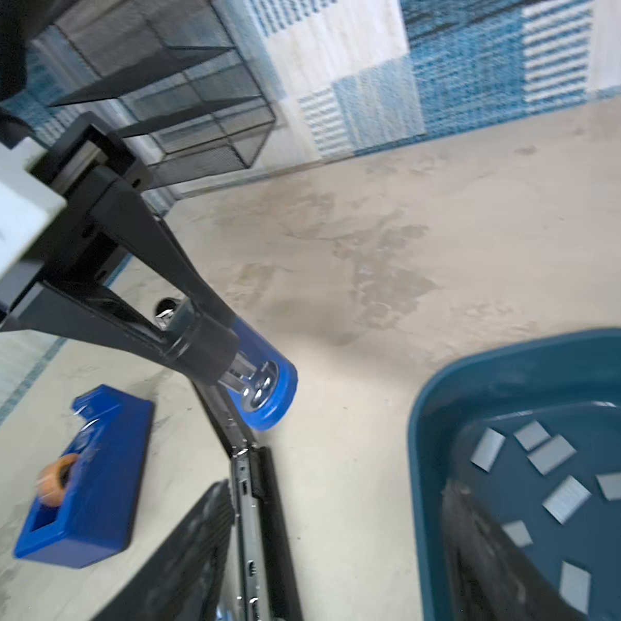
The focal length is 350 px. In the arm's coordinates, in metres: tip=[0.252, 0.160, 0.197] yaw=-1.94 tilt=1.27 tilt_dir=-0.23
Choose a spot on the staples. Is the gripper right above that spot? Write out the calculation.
Staples: at (566, 497)
Where the gripper would land: (430, 578)
Offset right in the picture: about 0.080 m
Offset up in the picture: about 0.040 m
Picture right, in the arm's axes = (cos(yaw), sin(yaw)) = (cos(-1.94), sin(-1.94)) = (-0.361, -0.933)
Picture up, in the arm's axes = (-sin(yaw), cos(yaw)) = (0.933, -0.361)
Move = offset right * picture right + offset up * picture up = 0.080 * (-0.361, -0.933) + 0.040 * (0.933, -0.361) = (0.008, -0.089) m
New position = tip + move = (0.252, 0.160) + (0.008, -0.089) = (0.260, 0.071) m
Length of the move = sqrt(0.008^2 + (-0.089)^2) = 0.089 m
Lined up (within 0.02 m)? 0.089 >= 0.02, so no
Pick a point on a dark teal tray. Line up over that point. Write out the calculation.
Dark teal tray: at (437, 409)
Where the gripper would land: (430, 578)
Offset right in the picture: about 0.020 m
Offset up in the picture: about 0.088 m
Picture right, in the arm's axes = (cos(yaw), sin(yaw)) = (cos(-1.94), sin(-1.94)) = (-0.361, -0.933)
Picture up, in the arm's axes = (-sin(yaw), cos(yaw)) = (0.933, -0.361)
Move = offset right * picture right + offset up * picture up = 0.020 * (-0.361, -0.933) + 0.088 * (0.933, -0.361) = (0.075, -0.050) m
New position = tip + move = (0.252, 0.160) + (0.075, -0.050) = (0.327, 0.110) m
Length of the move = sqrt(0.075^2 + (-0.050)^2) = 0.090 m
Lined up already (within 0.02 m)? 0.090 >= 0.02, so no
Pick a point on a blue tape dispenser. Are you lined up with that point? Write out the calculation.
Blue tape dispenser: at (88, 472)
Where the gripper would land: (430, 578)
Offset right in the picture: about -0.301 m
Offset up in the picture: about 0.095 m
Picture right, in the arm's axes = (cos(yaw), sin(yaw)) = (cos(-1.94), sin(-1.94)) = (-0.361, -0.933)
Picture up, in the arm's axes = (-sin(yaw), cos(yaw)) = (0.933, -0.361)
Move = offset right * picture right + offset up * picture up = -0.301 * (-0.361, -0.933) + 0.095 * (0.933, -0.361) = (0.197, 0.247) m
New position = tip + move = (0.252, 0.160) + (0.197, 0.247) = (0.449, 0.407) m
Length of the move = sqrt(0.197^2 + 0.247^2) = 0.316 m
Lined up (within 0.02 m)? 0.316 >= 0.02, so no
